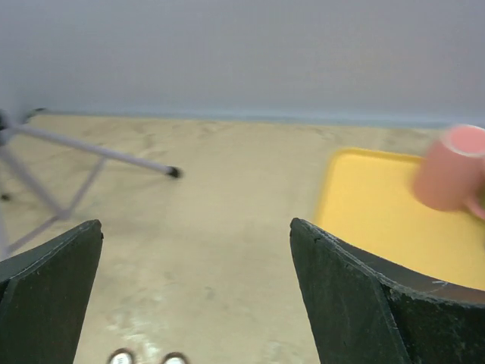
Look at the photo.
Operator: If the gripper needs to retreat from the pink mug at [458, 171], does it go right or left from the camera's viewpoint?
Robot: left
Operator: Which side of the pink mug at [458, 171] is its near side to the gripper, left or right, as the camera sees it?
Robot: left
